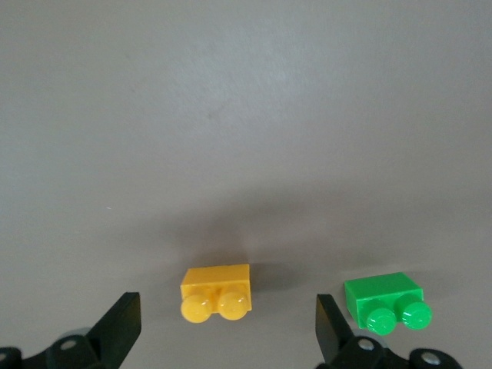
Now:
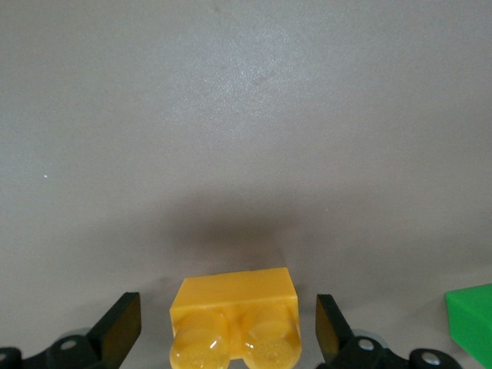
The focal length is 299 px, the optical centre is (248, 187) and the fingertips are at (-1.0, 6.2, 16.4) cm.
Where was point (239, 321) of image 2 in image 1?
[217, 292]
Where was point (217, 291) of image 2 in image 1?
[207, 277]
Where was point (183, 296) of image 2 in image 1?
[188, 278]
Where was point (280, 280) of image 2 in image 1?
[242, 271]
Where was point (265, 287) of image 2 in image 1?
[234, 275]
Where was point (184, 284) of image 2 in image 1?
[188, 272]
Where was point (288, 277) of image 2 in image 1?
[248, 270]
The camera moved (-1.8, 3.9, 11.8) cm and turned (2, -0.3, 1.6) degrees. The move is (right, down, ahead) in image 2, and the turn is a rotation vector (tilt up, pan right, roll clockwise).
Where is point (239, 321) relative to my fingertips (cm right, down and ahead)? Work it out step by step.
Match in image 1: (217, 292)
Lens distortion: small, but the parallax is too slight for a reliable depth
Depth ≈ 13.6 cm
Right of the camera = (x − centre x) × depth ÷ focal length = (239 − 248) × 13.6 ÷ 299 = -0.4 cm
Down from the camera = (y − centre y) × depth ÷ focal length = (321 − 187) × 13.6 ÷ 299 = 6.1 cm
Offset = (right, down, depth) − fingertips = (-0.4, 6.1, 13.6) − (-1.0, 6.2, 16.4) = (0.6, -0.1, -2.8) cm
Between the fingers? maybe
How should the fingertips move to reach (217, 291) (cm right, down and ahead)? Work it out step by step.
Match in image 1: (207, 277)
Lens distortion: small
Without the rotation = (207, 277) rotated by (-2, 0.3, -1.6) degrees = (211, 290)
Disparity in x = 211 − 217 = -6 px, too small to triangulate
Depth ≈ 15.0 cm
Right of the camera = (x − centre x) × depth ÷ focal length = (217 − 248) × 15.0 ÷ 299 = -1.6 cm
Down from the camera = (y − centre y) × depth ÷ focal length = (291 − 187) × 15.0 ÷ 299 = 5.2 cm
Offset = (right, down, depth) − fingertips = (-1.6, 5.2, 15.0) − (-1.0, 6.2, 16.4) = (-0.6, -1.0, -1.4) cm
Between the fingers? maybe
